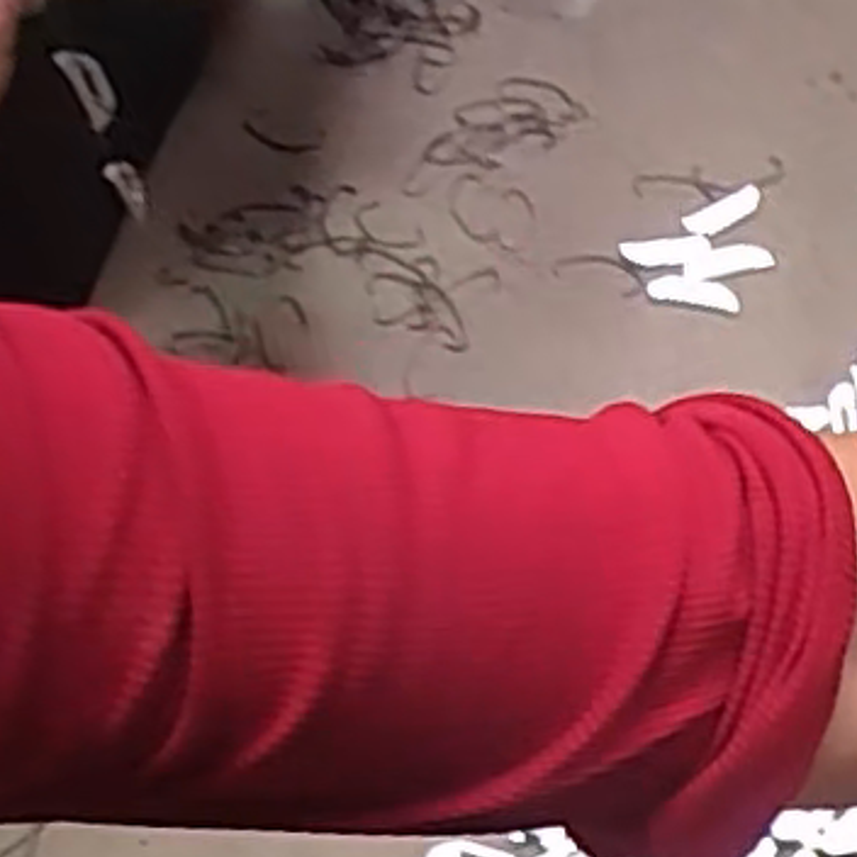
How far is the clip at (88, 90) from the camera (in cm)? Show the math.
Edges: (59, 49), (105, 130)
Physical size: about 2.8 cm
Size in pixels = sqrt((105 - 59)^2 + (130 - 49)^2) = 93 px
Focal length: about 1430 px
Distance = focal length * physical size / size in pixels = 1430 * 2.8 / 93 = 43.1 cm
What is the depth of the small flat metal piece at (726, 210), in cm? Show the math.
Edges: (686, 232), (760, 193)
Physical size: about 3.4 cm
Size in pixels = sqrt((760 - 686)^2 + (232 - 193)^2) = 84 px
Distance = focal length * physical size / size in pixels = 1430 * 3.4 / 84 = 57.9 cm
